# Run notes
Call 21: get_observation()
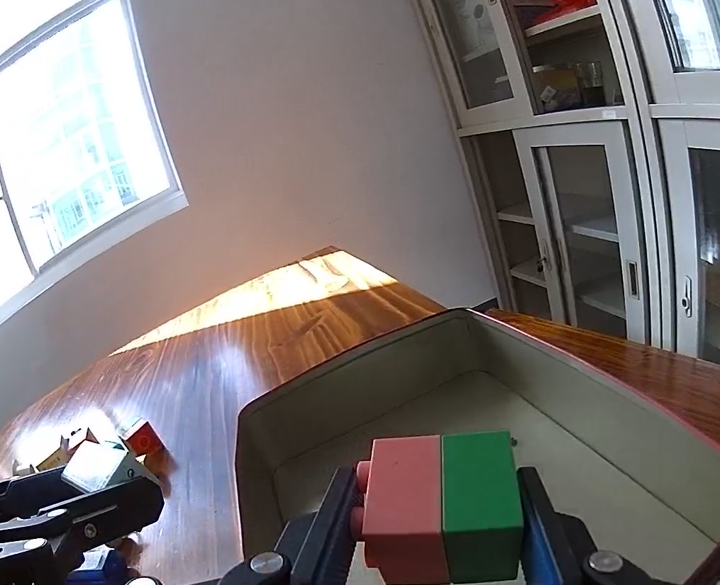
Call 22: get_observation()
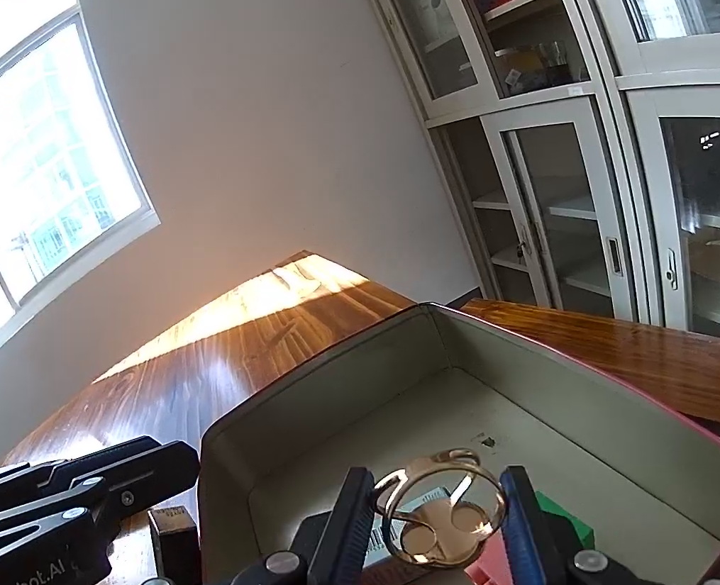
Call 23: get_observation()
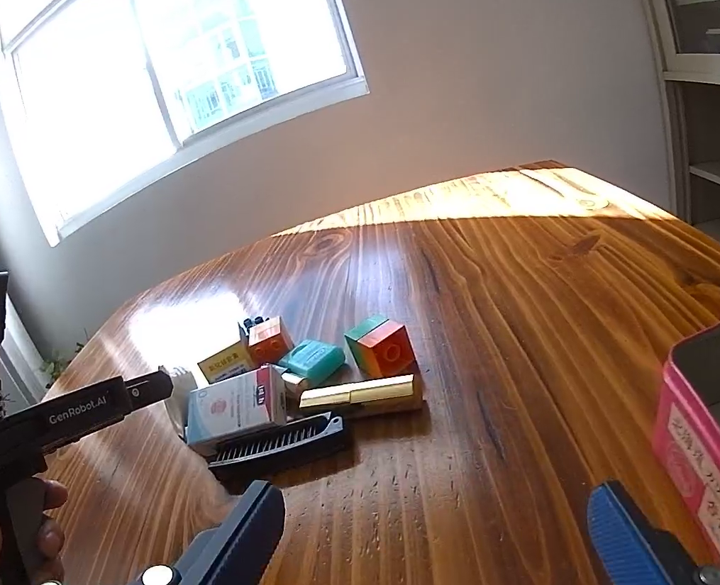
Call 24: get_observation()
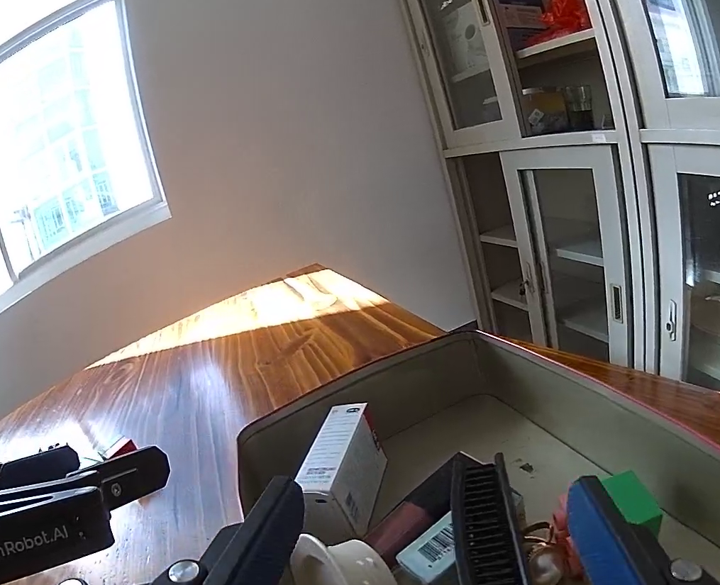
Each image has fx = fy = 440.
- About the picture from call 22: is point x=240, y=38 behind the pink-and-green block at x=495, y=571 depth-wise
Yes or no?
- yes
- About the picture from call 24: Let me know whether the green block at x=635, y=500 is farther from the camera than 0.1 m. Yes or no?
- yes
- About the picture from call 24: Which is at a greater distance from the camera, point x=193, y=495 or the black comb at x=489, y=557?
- Point x=193, y=495 is the farther one.
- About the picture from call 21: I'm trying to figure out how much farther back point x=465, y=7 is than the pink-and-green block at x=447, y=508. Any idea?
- About 1.185 m further away.
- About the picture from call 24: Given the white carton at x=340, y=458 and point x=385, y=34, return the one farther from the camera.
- Point x=385, y=34 is the more distant one.
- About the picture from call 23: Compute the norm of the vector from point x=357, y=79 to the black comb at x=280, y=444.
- About 1.265 m.
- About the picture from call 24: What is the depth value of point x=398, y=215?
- Approximately 1.550 m.
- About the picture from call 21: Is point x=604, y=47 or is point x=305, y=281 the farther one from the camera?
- It would be point x=604, y=47.
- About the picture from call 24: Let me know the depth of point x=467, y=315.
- Somewhere near 1.712 m.
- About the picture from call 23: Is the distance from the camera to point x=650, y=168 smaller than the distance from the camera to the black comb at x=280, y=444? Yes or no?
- no
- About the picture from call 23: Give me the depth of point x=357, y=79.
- Looks like 1.270 m.
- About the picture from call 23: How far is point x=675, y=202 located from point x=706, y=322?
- They're about 1.364 m apart.
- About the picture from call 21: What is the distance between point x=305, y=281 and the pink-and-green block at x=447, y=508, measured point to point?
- The distance is about 0.680 m.
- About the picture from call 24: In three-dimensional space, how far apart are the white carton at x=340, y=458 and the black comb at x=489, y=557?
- They're about 0.098 m apart.
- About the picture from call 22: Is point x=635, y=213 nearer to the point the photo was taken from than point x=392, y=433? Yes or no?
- no
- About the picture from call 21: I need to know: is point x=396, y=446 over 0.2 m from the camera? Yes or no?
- no
